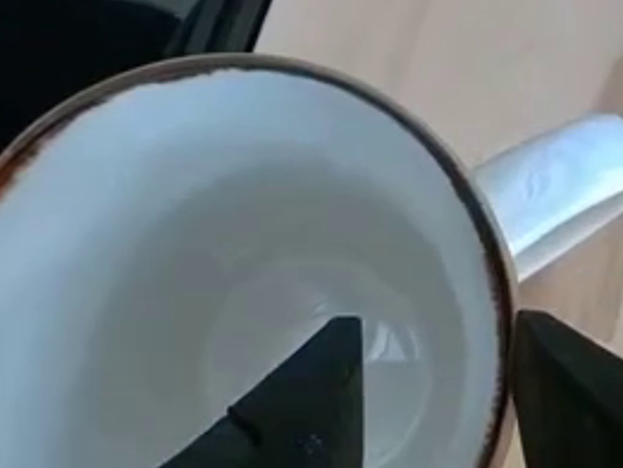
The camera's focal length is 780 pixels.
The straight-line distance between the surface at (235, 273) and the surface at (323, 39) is 5 inches.
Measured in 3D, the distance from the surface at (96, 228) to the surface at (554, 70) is 6 inches.
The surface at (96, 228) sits 5 inches from the camera.
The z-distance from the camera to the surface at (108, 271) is 5 inches.
